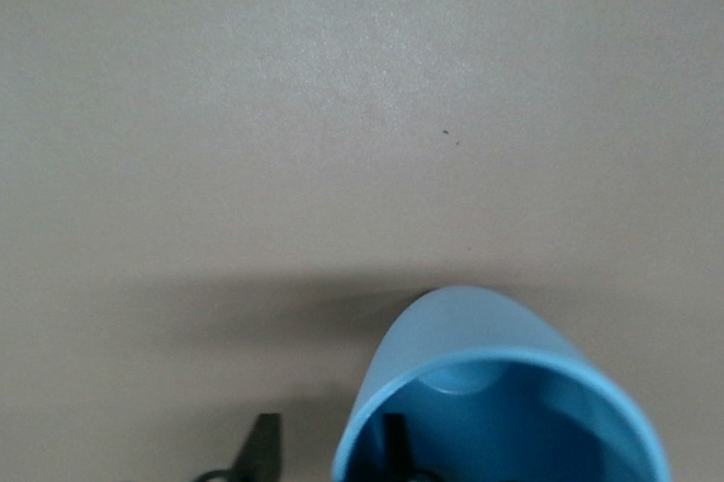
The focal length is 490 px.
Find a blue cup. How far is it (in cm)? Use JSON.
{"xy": [498, 397], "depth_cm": 20.3}
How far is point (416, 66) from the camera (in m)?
0.190
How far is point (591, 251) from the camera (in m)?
0.203
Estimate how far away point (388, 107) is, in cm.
19.3
